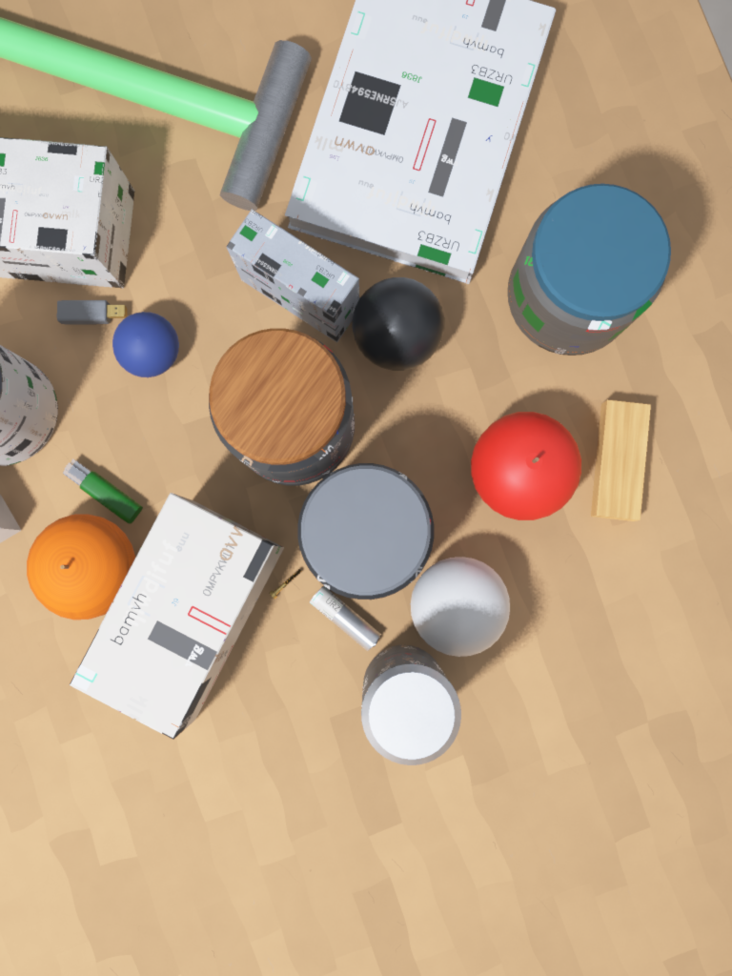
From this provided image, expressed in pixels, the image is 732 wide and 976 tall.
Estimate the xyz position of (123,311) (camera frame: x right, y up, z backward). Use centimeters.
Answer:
(-16.2, 11.8, -66.9)

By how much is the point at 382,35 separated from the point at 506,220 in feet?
0.48

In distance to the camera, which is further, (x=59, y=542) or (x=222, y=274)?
(x=222, y=274)

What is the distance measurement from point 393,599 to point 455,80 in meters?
0.35

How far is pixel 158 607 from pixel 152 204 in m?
0.28

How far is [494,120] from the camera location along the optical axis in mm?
661

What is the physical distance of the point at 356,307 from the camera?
637 millimetres

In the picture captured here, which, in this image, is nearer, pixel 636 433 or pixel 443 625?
pixel 443 625

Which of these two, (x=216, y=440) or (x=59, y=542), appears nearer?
(x=59, y=542)

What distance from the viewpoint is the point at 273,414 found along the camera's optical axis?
0.54 meters

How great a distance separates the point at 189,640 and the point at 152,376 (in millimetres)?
179

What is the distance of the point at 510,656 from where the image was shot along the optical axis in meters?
0.66

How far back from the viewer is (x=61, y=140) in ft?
2.26

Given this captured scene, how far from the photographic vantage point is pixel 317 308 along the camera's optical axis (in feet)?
2.00

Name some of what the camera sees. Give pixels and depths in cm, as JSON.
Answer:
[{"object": "jar", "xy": [365, 531], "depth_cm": 57.2}]

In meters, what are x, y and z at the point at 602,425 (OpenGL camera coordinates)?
(0.157, 0.041, -0.661)

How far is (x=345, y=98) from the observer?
26.10 inches

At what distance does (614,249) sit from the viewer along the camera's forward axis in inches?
22.78
